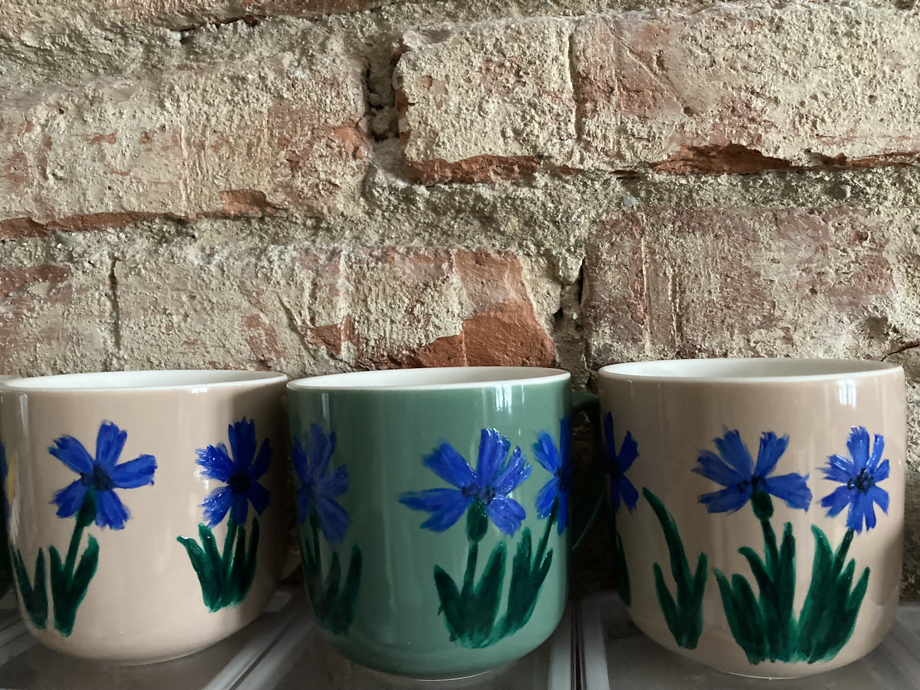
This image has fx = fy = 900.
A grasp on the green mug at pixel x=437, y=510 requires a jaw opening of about 0.086 m.
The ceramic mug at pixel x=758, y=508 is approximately 0.085 m in width.
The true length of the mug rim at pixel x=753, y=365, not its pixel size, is 0.097 m.
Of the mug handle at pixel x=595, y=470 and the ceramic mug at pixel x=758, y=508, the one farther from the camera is the mug handle.
